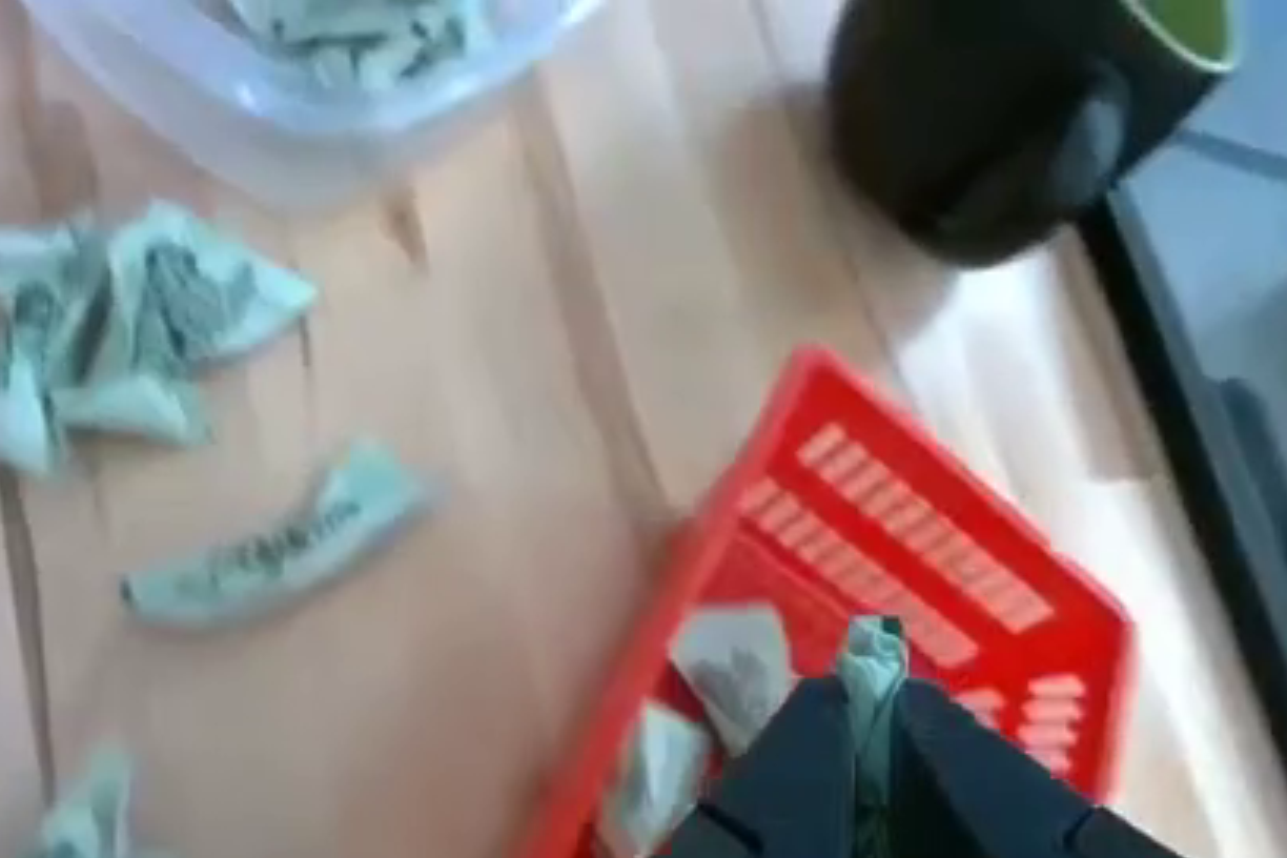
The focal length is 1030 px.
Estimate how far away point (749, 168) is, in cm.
31.7
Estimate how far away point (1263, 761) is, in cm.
37.0
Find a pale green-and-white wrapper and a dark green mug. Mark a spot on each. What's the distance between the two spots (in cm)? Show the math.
Pale green-and-white wrapper: pixel (212, 591), depth ≈ 18.6 cm
Dark green mug: pixel (1004, 96), depth ≈ 28.4 cm
Difference across the image ≈ 21.2 cm
Depth difference = 28.4 - 18.6 = 9.8 cm
Distance = sqrt(difference across the image^2 + depth difference^2) = sqrt(21.2^2 + 9.8^2) = 23.4 cm
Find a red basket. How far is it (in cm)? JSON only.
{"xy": [850, 528], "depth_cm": 25.5}
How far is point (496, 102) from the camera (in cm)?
26.8
